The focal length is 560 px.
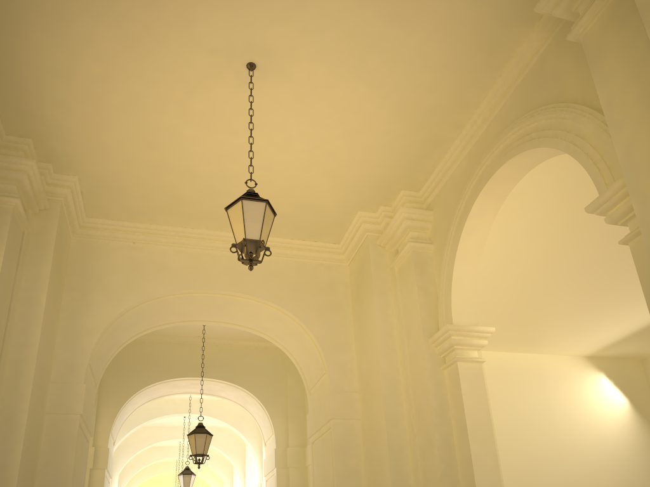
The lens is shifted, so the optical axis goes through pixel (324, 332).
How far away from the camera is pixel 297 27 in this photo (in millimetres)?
5670

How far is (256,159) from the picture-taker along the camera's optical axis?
7477mm

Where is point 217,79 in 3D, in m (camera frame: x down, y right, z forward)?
(-2.83, -1.20, 6.22)

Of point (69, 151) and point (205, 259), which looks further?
point (205, 259)

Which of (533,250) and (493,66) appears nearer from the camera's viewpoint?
(493,66)

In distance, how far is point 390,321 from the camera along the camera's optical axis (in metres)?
8.32

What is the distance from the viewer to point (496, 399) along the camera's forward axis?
14.8 m

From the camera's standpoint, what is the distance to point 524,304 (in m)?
12.6

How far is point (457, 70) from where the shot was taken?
627 centimetres

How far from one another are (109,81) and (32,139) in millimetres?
1507

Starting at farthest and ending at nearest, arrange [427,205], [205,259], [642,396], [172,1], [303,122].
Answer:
[642,396]
[205,259]
[427,205]
[303,122]
[172,1]

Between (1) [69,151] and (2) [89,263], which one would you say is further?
(2) [89,263]

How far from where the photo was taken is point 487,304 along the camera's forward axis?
1243cm

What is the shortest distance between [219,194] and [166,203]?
0.82m

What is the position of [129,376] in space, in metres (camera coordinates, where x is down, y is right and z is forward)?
(1.00, -4.36, 12.41)

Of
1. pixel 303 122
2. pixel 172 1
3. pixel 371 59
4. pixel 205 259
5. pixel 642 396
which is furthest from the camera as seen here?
pixel 642 396

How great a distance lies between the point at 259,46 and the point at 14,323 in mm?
4369

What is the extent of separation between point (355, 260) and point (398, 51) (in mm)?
3859

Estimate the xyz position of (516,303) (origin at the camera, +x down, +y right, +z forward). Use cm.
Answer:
(-64, 429, 1247)

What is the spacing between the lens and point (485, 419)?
6834 millimetres

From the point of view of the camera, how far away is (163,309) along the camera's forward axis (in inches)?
359

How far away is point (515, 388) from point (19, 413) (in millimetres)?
12283

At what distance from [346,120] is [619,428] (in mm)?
12884
